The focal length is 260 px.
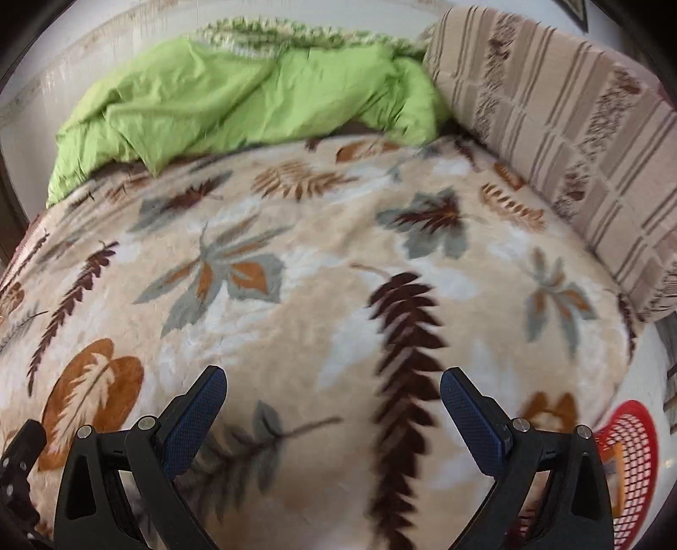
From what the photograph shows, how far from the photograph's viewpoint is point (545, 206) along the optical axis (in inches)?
14.43

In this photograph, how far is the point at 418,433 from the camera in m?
0.138

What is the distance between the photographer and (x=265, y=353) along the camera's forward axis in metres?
0.177

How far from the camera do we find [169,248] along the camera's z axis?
254 mm

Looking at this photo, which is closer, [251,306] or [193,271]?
[251,306]

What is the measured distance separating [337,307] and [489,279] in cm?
15.7

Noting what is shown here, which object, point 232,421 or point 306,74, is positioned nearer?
point 232,421

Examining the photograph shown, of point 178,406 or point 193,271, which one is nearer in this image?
point 178,406

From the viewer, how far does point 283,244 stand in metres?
0.257

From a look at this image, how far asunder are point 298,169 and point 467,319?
0.328 meters

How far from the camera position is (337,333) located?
0.621 feet

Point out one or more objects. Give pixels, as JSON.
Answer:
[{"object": "red mesh trash basket", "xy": [633, 460]}, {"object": "striped cushion", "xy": [571, 140]}]

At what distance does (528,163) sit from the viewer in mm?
363

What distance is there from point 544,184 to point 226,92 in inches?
25.96

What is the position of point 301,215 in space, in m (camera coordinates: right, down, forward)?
(-0.038, -0.088, 0.290)

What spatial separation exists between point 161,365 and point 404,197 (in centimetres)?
33.2

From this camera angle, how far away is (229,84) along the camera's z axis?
1.244ft

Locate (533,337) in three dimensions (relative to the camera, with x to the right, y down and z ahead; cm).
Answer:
(17.8, 4.0, 17.9)
